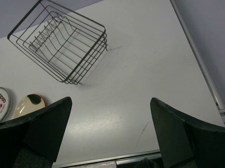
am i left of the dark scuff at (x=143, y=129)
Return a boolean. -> true
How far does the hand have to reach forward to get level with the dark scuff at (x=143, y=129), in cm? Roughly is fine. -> 9
